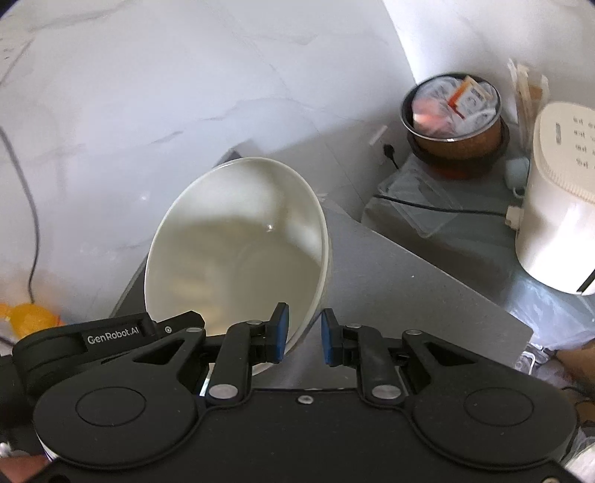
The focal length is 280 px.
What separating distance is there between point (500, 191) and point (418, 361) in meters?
0.559

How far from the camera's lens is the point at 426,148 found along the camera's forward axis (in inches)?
20.25

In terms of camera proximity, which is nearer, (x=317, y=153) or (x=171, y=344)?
(x=171, y=344)

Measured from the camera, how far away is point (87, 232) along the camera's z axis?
362 millimetres

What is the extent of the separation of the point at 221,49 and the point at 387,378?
0.502 m

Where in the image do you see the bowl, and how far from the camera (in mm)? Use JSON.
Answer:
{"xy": [238, 253], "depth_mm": 218}

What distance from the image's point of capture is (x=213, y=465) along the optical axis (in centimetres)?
3.4

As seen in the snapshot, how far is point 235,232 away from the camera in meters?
0.214

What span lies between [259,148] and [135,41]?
0.317 m

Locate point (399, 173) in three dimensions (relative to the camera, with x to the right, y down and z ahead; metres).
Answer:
(0.222, -0.171, 0.619)

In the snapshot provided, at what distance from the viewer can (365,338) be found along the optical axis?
0.286 ft

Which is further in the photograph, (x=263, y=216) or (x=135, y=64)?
(x=135, y=64)

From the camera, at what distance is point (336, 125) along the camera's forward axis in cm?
59.2

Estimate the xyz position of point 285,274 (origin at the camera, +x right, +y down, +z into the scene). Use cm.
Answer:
(-1.5, 2.1, 19.7)

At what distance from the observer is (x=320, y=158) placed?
24.04 inches

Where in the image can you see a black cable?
(439, 210)

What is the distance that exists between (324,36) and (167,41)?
32.1cm

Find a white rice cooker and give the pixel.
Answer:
(558, 208)

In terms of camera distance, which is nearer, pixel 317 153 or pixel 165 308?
pixel 165 308

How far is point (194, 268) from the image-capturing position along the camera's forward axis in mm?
204
